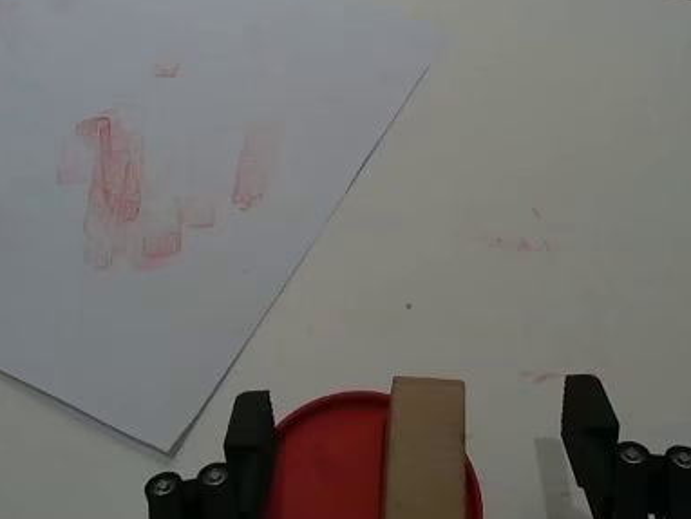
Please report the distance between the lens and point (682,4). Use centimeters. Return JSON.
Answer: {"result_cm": 31.0}
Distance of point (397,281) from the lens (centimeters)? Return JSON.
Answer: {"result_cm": 24.1}
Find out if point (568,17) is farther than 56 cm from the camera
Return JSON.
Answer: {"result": false}
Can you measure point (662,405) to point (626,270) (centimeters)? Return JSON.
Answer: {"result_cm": 4.9}
